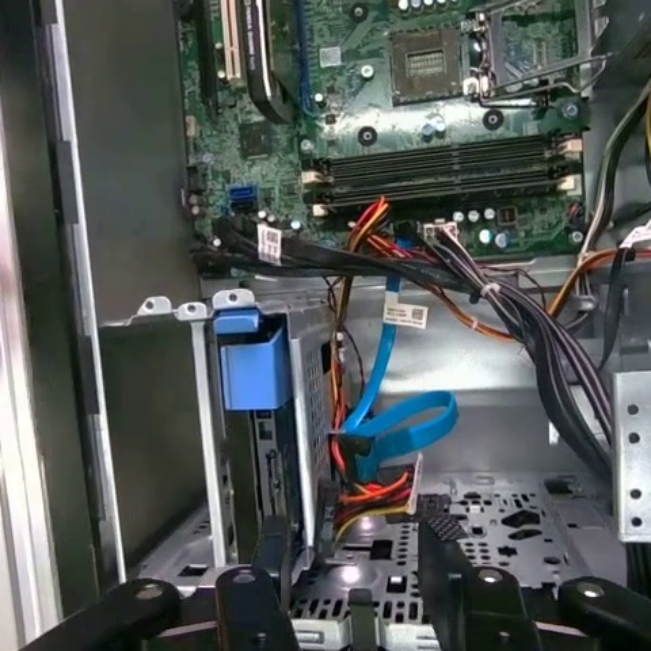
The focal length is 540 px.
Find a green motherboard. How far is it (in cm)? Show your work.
Location: (384, 111)
Opposite edges: (186, 128), (585, 128)
Span in pixels = 585 - 186 = 399 px
Actual span ≈ 24.4 cm
Distance = focal length × actual span / span in pixels = 540 × 24.4 / 399 = 33.0 cm
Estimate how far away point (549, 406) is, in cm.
22.6
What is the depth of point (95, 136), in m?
0.24
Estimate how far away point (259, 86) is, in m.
0.28
